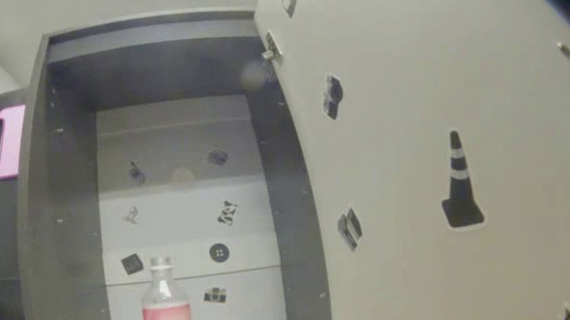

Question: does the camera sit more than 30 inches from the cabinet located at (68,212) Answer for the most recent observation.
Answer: No.

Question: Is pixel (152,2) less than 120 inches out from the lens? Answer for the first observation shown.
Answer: Yes.

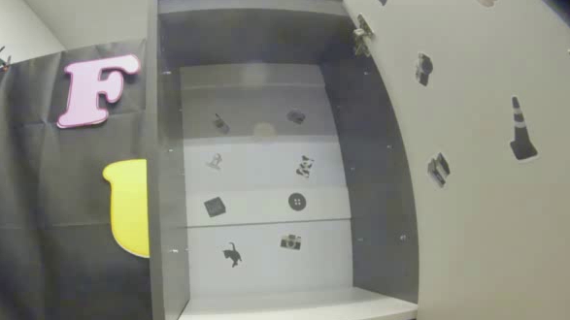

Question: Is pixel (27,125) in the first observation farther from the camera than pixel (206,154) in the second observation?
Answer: No.

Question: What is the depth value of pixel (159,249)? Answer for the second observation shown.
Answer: 13.0 inches.

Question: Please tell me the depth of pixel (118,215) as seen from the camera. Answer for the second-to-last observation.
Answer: 22.9 inches.

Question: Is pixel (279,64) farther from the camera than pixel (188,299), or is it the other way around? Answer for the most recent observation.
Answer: Pixel (279,64).

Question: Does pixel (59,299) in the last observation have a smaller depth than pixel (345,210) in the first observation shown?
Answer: No.

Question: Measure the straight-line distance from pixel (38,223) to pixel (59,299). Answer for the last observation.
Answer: 11.6 inches.

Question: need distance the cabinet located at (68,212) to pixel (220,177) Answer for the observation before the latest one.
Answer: 13.7 inches.

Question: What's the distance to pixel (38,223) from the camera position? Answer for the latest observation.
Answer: 28.3 inches.

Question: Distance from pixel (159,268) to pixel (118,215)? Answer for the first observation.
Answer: 12.6 inches.

